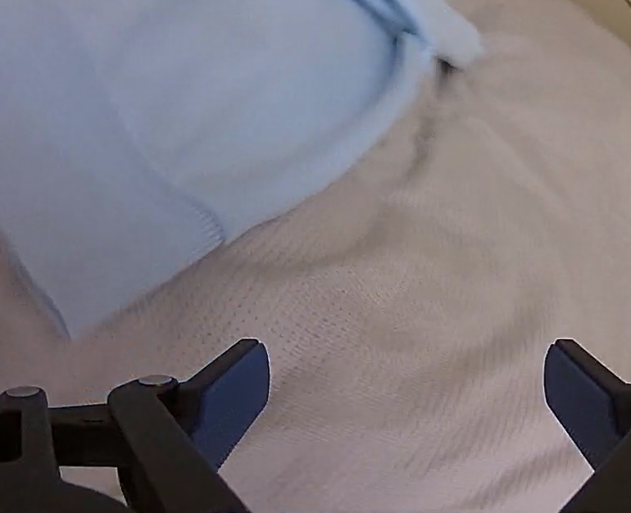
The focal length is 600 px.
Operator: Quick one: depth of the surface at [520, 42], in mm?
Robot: about 575 millimetres
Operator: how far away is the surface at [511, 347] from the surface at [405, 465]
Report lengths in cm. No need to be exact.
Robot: about 9 centimetres
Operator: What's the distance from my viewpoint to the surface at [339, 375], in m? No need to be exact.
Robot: about 0.21 metres
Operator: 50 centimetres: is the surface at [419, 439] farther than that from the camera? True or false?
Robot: false
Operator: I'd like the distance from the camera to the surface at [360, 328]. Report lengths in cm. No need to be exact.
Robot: about 23 centimetres
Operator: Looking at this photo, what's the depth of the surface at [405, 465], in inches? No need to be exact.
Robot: about 8 inches
